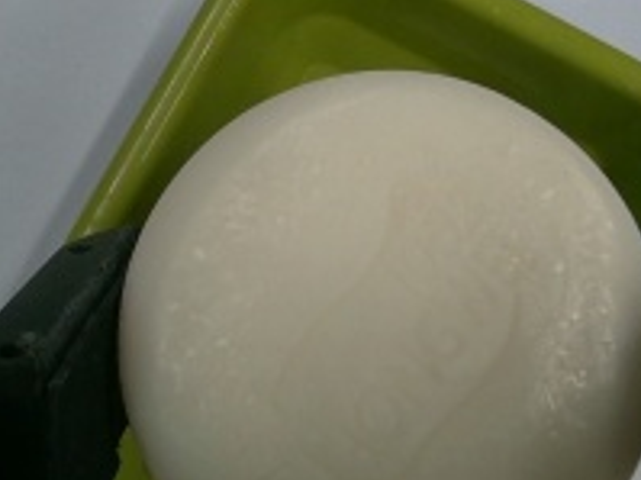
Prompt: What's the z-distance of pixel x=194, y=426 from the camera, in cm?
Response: I'd say 7.5 centimetres.

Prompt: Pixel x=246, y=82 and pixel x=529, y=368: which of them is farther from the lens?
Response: It's pixel x=246, y=82.

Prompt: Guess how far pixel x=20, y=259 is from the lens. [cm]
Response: Somewhere near 14.8 centimetres.

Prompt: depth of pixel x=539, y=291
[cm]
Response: Somewhere near 7.5 centimetres.

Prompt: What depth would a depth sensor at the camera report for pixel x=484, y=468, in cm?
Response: I'd say 7.3 centimetres.

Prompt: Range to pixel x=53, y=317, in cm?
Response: 7.2 centimetres.

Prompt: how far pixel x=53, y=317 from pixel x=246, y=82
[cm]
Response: I get 7.4 centimetres.

